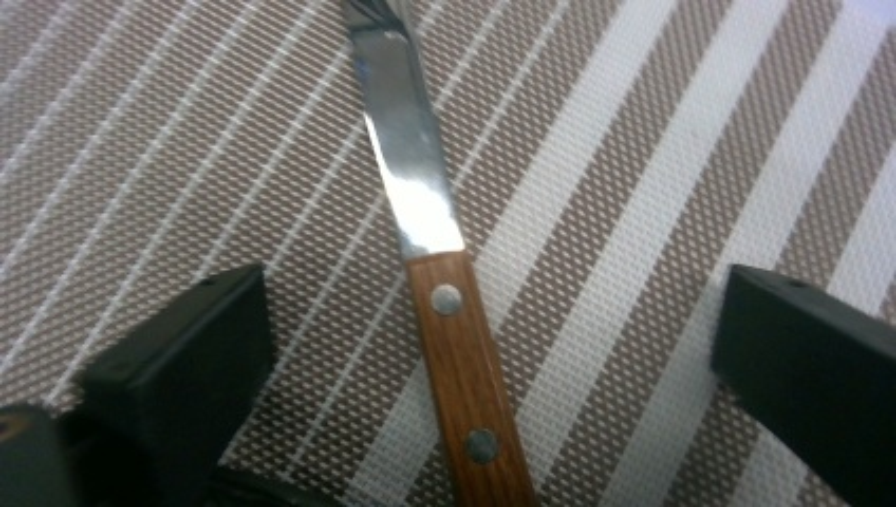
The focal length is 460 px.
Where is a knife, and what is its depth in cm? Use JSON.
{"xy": [474, 412], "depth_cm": 8.2}
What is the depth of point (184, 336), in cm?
6.1
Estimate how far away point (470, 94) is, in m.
0.104
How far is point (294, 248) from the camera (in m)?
0.099
